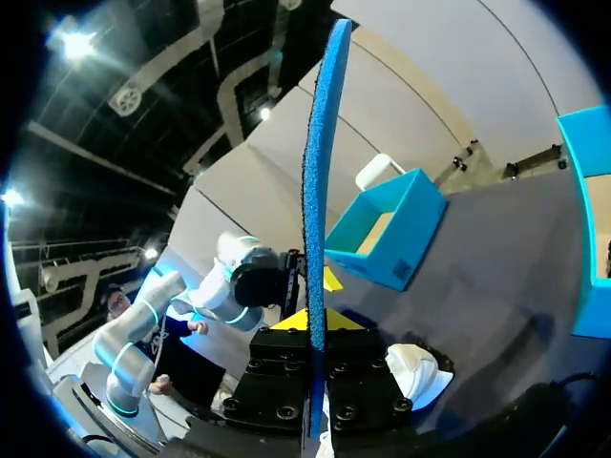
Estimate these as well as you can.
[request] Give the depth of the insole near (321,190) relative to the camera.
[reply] About 6.8 centimeters
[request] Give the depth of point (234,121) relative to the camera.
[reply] About 450.7 centimeters
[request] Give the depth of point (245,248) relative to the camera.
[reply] About 38.1 centimeters
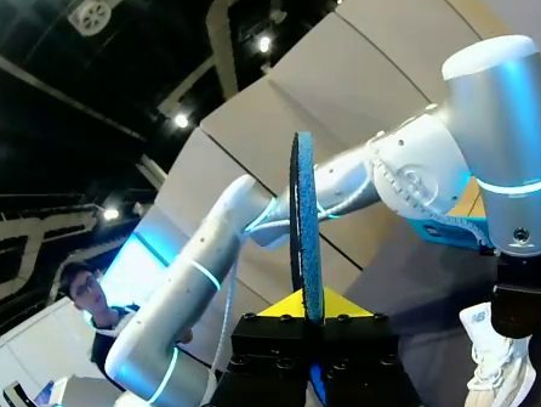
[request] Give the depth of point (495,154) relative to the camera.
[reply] About 13.4 centimeters
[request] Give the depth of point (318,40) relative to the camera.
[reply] About 173.3 centimeters
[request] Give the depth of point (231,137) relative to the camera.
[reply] About 168.6 centimeters
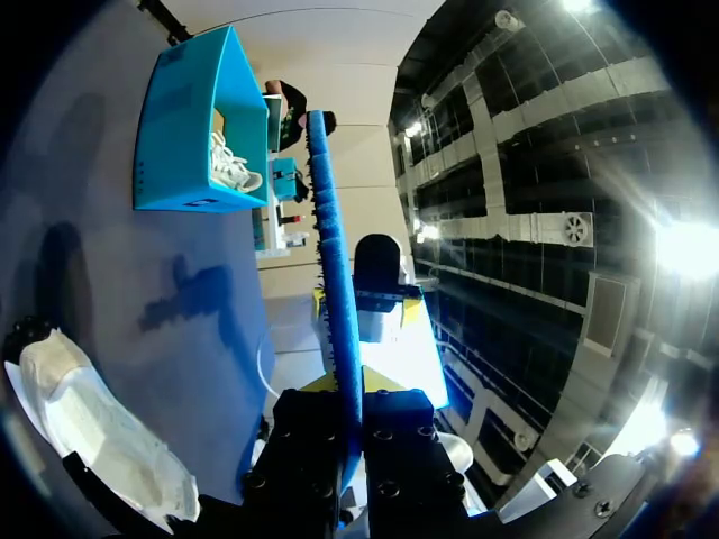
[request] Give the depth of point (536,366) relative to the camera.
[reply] About 302.4 centimeters
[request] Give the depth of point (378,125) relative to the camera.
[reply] About 240.1 centimeters
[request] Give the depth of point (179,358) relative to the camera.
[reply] About 30.7 centimeters
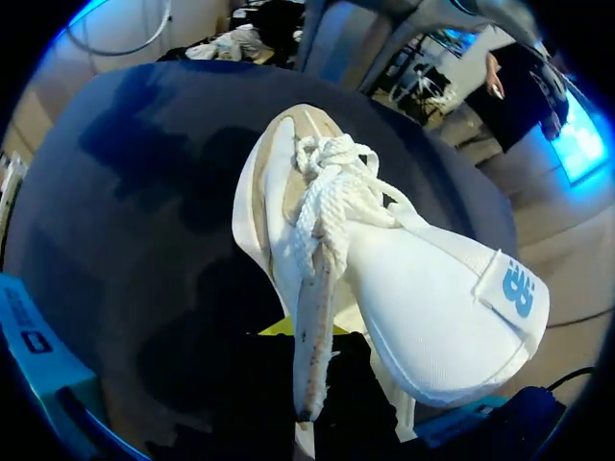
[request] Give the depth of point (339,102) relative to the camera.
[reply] About 33.5 centimeters
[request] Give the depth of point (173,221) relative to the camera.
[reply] About 20.6 centimeters
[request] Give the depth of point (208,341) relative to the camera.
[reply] About 17.9 centimeters
